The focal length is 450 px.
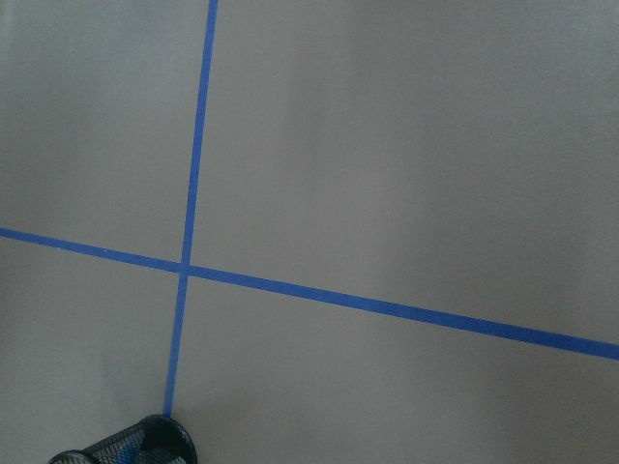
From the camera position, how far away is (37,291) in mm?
504

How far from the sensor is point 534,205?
31.2 centimetres

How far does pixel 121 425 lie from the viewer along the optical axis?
449mm

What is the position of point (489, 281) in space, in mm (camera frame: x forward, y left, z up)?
(322, -130, -37)

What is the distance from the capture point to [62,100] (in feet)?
1.64

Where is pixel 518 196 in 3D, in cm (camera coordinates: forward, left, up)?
(31.6, -14.8, 2.4)

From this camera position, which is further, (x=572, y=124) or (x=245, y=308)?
(x=245, y=308)

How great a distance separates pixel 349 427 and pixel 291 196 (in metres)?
0.20

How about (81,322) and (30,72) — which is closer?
(81,322)

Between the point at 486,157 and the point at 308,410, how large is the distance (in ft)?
0.81

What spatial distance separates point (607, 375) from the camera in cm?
29.1

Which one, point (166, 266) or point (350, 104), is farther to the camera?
point (166, 266)

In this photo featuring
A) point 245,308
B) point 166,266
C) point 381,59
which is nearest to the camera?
point 381,59

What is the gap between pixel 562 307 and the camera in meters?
0.30

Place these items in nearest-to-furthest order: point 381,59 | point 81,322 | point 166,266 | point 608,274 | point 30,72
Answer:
point 608,274 < point 381,59 < point 166,266 < point 81,322 < point 30,72

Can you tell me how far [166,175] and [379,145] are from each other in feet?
0.70

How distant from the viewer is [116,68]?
0.47 meters

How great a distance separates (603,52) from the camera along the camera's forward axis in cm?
29.9

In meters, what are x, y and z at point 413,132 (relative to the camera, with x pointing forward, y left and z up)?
(0.347, -0.081, 0.076)

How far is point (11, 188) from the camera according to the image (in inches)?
20.77

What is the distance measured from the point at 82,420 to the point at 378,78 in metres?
0.45

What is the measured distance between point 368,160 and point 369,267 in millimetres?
86

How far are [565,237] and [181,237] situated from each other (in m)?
0.32
